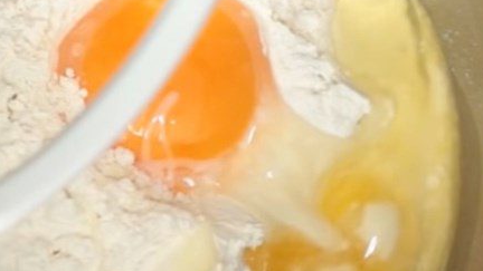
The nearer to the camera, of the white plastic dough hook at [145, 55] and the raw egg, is the white plastic dough hook.
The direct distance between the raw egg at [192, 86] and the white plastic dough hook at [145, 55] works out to 9.3 centimetres.
